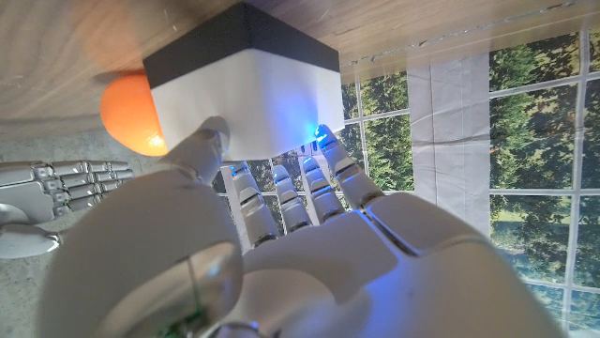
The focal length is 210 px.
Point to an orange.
131,112
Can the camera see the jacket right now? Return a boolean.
false
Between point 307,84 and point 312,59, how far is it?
2.6 cm
